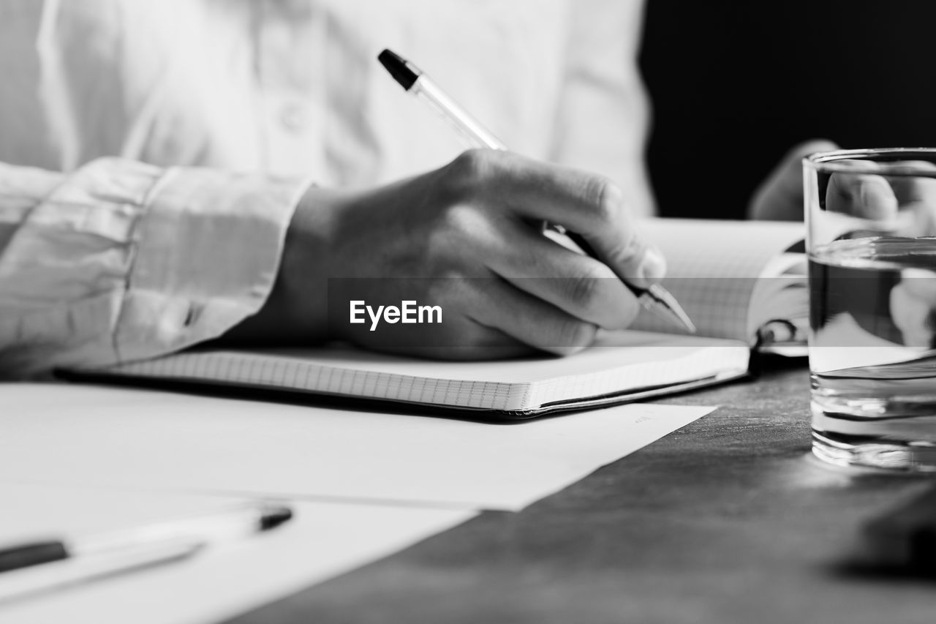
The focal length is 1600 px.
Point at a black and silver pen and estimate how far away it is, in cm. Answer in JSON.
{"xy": [487, 140], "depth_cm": 51.6}
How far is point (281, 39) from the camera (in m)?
0.672
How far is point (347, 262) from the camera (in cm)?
49.9
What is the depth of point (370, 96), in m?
0.716
